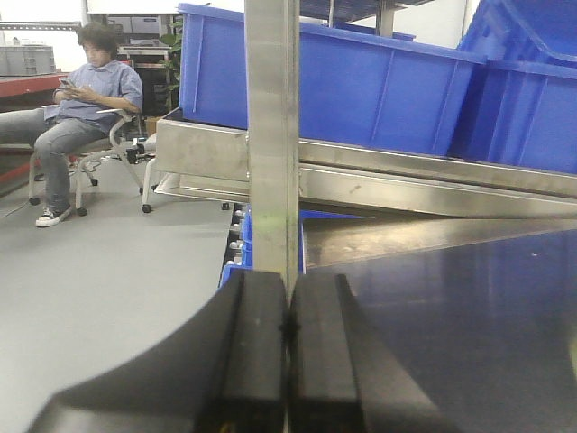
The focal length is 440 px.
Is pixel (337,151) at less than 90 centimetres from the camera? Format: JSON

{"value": true}

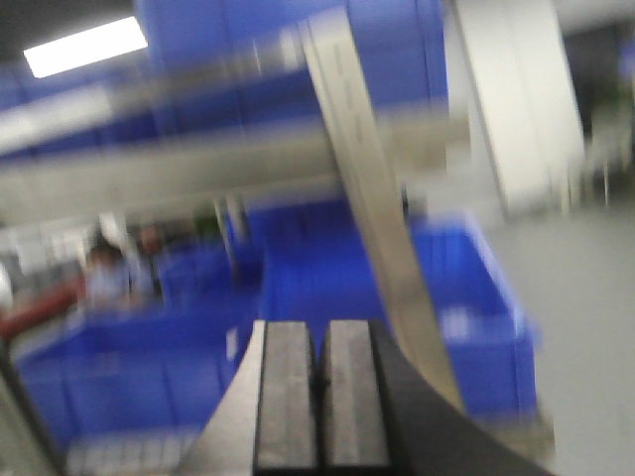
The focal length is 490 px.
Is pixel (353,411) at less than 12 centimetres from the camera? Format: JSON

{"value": true}

